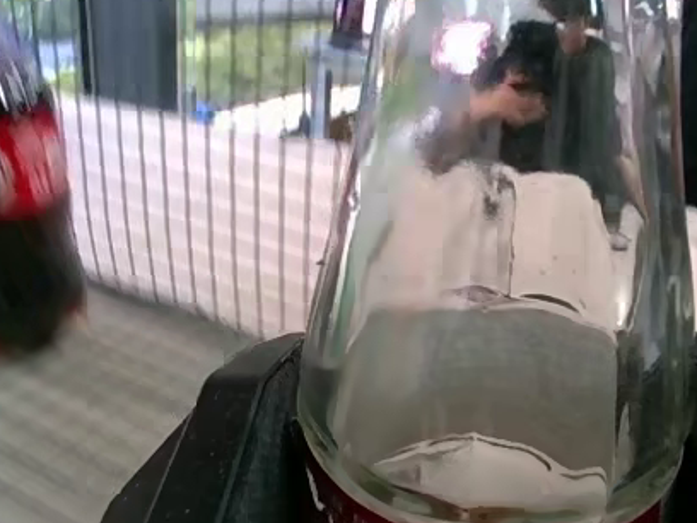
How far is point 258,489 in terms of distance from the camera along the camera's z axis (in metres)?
0.07

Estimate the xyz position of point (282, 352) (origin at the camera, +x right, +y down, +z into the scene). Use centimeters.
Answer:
(-0.8, 1.1, 8.2)

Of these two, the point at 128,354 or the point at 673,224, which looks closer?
the point at 673,224

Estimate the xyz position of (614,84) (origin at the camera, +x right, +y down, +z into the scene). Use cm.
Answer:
(2.7, -1.8, 6.7)

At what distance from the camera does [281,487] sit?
0.07 m

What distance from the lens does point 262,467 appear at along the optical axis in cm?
6.8

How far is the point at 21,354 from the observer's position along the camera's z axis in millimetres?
286

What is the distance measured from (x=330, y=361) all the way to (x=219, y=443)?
0.56 inches

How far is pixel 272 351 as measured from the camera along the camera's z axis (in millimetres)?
83

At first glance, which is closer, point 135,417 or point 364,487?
point 364,487

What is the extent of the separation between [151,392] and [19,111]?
114mm

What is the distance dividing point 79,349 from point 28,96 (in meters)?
0.11

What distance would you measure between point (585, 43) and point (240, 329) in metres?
0.28

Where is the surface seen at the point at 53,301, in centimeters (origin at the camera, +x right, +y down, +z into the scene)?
(-11.8, 1.7, 28.4)

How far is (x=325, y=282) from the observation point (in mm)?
77

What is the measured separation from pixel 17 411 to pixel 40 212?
0.07 metres

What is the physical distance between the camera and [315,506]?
0.07m

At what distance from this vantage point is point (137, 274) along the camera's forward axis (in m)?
0.36

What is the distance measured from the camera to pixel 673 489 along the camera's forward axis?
0.07 meters

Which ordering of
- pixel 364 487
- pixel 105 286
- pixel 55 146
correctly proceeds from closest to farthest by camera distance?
pixel 364 487, pixel 55 146, pixel 105 286

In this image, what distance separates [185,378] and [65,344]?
5.7 centimetres

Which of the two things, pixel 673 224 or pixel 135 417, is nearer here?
pixel 673 224

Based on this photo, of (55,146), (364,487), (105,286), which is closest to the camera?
(364,487)
